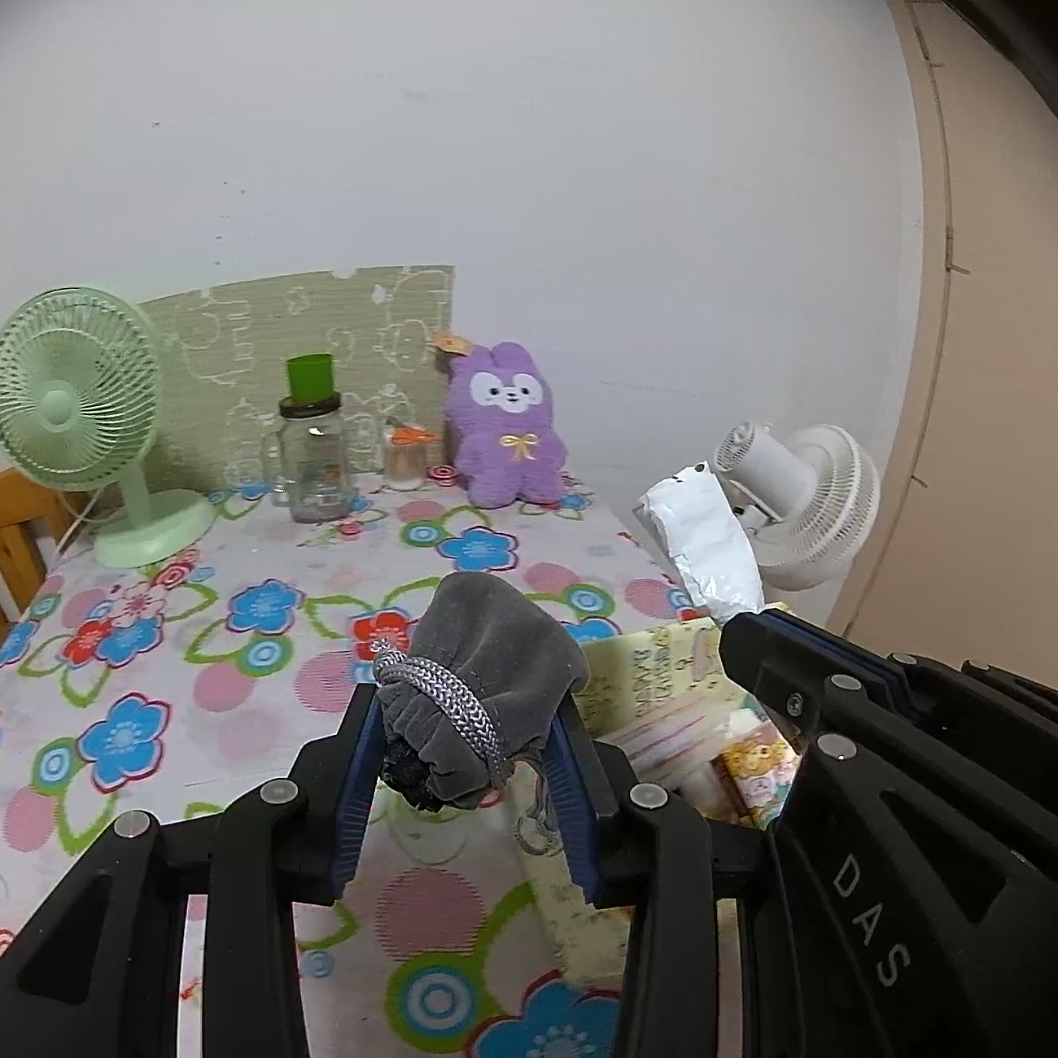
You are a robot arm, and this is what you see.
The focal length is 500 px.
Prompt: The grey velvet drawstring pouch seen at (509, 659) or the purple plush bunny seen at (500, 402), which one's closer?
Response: Pretty sure it's the grey velvet drawstring pouch.

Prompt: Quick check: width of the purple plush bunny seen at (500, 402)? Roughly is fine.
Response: It measures about 0.12m.

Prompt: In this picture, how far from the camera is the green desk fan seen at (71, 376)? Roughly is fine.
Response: 0.33m, roughly.

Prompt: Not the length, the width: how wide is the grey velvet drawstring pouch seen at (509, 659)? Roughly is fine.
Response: Somewhere near 0.04m.

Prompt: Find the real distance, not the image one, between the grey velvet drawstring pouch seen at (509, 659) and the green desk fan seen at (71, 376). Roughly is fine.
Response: ~0.46m

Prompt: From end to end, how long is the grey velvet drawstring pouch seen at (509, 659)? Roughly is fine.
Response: I'd put the grey velvet drawstring pouch seen at (509, 659) at 0.06m.

